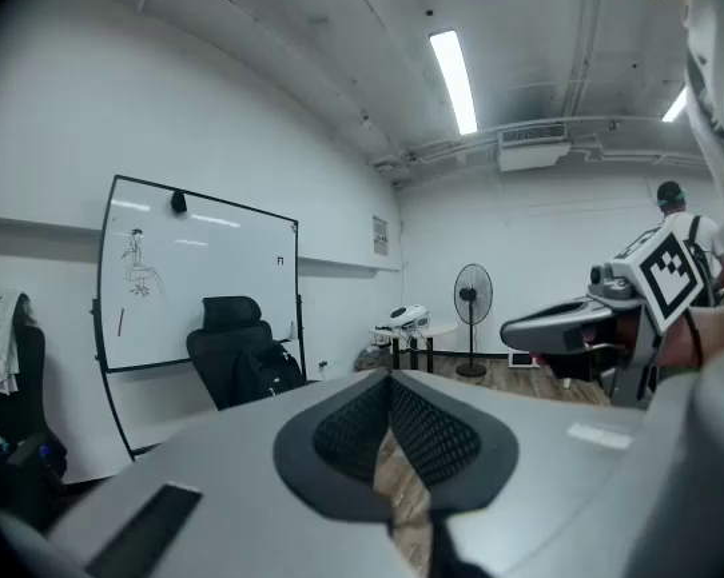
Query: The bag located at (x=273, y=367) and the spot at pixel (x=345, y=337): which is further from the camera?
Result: the spot at pixel (x=345, y=337)
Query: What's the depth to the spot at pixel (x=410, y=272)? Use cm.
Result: 340.4 centimetres
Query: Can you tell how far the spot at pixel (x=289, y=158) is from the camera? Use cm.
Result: 158.4 centimetres
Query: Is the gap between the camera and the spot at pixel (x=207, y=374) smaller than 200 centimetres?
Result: yes
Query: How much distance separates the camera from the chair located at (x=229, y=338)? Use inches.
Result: 38.6 inches
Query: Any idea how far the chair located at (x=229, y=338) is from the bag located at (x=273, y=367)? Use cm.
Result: 30.1 centimetres
